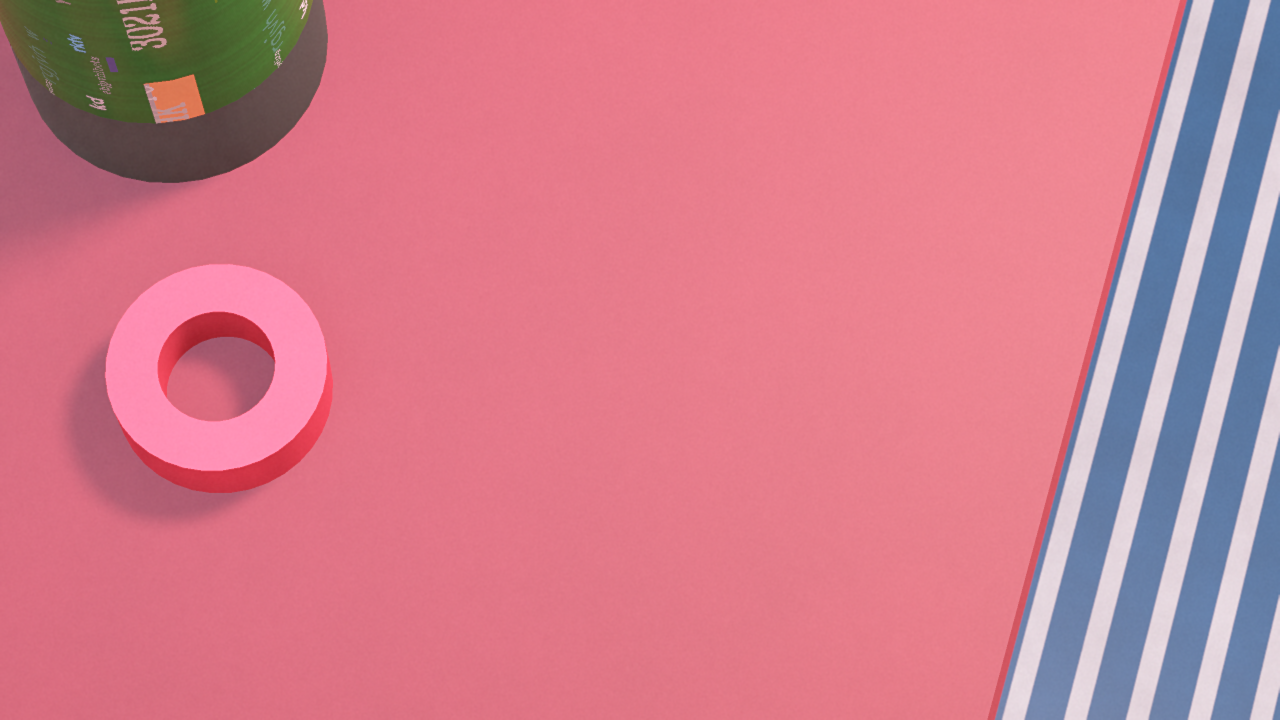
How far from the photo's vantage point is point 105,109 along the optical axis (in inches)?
34.08

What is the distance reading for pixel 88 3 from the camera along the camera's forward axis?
80.5 cm

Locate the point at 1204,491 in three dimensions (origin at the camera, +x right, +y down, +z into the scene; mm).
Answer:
(331, 77, 1877)

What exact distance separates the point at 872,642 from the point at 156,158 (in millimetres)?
240

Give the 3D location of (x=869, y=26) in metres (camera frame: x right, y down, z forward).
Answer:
(0.066, -0.097, 0.927)

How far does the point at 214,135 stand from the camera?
88.6 centimetres

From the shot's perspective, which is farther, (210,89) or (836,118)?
(836,118)

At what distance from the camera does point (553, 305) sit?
895mm

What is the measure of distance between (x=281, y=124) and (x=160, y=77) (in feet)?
0.215

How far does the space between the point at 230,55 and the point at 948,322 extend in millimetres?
212

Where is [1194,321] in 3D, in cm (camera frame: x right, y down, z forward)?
(33.2, -2.3, 191.6)

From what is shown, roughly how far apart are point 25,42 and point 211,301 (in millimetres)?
86

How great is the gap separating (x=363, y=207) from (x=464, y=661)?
0.136 metres

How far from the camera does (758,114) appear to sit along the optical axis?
91.7 centimetres

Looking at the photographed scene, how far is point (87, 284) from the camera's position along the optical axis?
897mm

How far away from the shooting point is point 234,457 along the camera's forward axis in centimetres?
85.9

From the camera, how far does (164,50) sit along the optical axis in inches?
32.75

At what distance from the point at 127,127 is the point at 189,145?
2.0cm

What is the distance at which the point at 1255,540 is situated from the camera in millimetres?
1867
